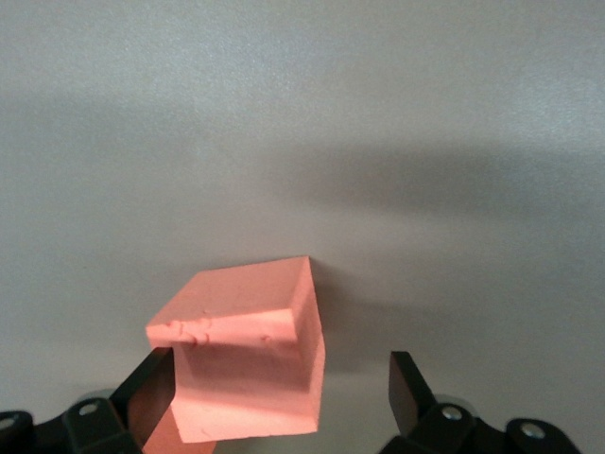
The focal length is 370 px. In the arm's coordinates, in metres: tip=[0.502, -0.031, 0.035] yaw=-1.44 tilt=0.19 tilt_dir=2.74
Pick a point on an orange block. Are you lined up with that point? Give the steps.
Orange block: at (247, 364)
Going straight down, the gripper lands at: (282, 369)
Error right in the image ≈ -0.011 m
Error up in the image ≈ 0.013 m
Image right, in the arm's axes = (cos(yaw), sin(yaw)) = (cos(-1.44), sin(-1.44)) = (0.130, -0.991)
Image up, in the arm's axes = (-sin(yaw), cos(yaw)) = (0.991, 0.130)
Move = error right × image right + error up × image up = -0.011 × (0.130, -0.991) + 0.013 × (0.991, 0.130) = (0.011, 0.013) m
Goal = tip + move = (0.502, -0.031) + (0.011, 0.013) = (0.513, -0.018) m
Length of the move = √(0.011² + 0.013²) = 0.017 m
Lined up (within 0.02 m)? 0.017 < 0.02, so yes
